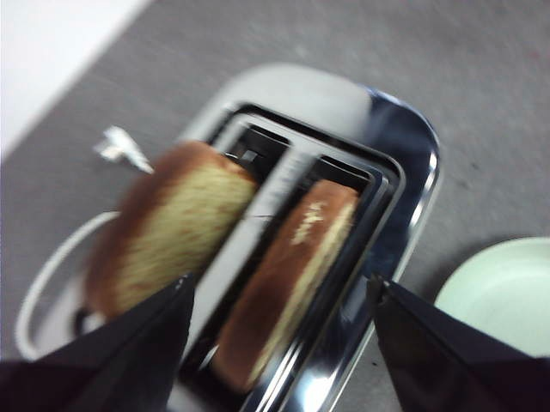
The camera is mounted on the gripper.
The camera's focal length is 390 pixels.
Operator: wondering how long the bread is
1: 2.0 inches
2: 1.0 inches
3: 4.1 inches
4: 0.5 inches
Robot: 3: 4.1 inches
